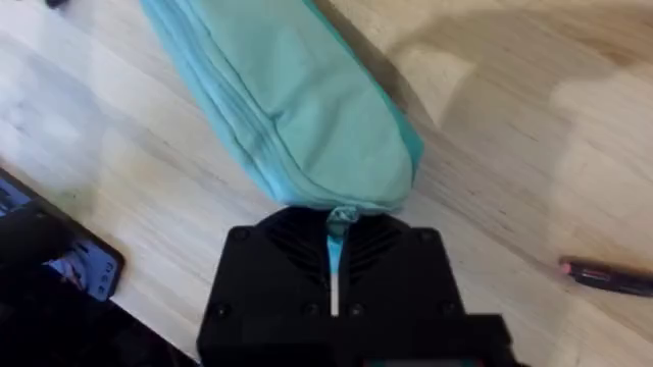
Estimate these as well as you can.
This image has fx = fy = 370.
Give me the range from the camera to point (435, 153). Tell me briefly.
The picture puts point (435, 153) at a depth of 10.7 inches.

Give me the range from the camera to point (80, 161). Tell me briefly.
The picture puts point (80, 161) at a depth of 14.7 inches.

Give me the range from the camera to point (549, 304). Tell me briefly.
The picture puts point (549, 304) at a depth of 11.1 inches.

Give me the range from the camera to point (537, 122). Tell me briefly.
The picture puts point (537, 122) at a depth of 9.8 inches.

